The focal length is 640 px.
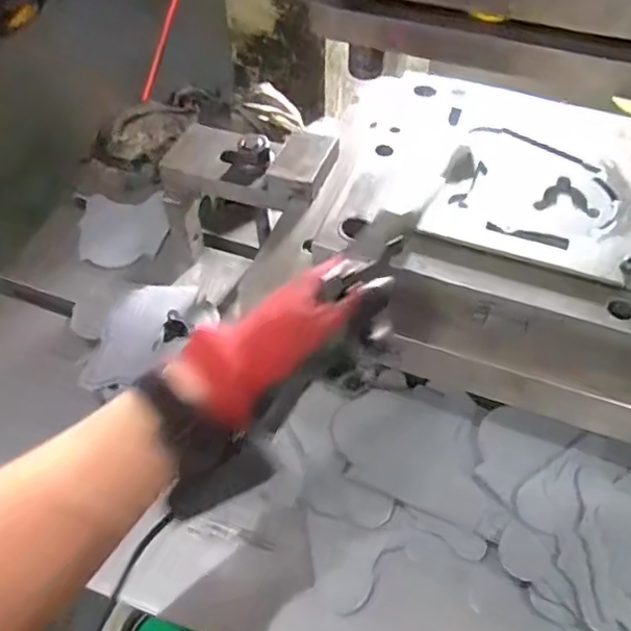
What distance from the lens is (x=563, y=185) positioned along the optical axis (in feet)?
1.898

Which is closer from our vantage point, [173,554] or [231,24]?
[173,554]

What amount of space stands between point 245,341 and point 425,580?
31.5 centimetres

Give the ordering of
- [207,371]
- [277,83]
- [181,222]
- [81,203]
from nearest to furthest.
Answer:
[207,371], [181,222], [81,203], [277,83]

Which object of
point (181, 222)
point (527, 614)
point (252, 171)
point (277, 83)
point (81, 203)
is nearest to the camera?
point (527, 614)

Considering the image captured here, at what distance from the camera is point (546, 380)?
1.729 feet

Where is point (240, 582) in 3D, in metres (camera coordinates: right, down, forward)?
(-0.069, 0.243, 0.579)

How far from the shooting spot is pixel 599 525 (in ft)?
1.759

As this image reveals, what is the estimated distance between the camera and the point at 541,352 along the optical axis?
1.699 feet

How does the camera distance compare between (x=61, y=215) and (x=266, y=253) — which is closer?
(x=266, y=253)

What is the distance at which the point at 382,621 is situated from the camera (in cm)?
54.8

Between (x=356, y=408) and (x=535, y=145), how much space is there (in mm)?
309

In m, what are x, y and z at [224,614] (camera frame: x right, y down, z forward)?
(-0.081, 0.267, 0.569)

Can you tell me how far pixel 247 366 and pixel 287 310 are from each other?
0.139ft

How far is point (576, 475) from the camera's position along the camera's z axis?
55.9cm

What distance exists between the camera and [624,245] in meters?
0.530

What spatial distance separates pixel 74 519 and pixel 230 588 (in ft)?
0.964

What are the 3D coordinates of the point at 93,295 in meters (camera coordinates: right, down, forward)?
(-0.255, -0.023, 0.732)

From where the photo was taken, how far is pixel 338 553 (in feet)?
1.832

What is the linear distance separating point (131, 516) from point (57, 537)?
0.141 feet

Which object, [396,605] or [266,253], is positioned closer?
[396,605]

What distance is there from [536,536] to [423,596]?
110 millimetres

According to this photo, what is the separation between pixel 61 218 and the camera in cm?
86.4
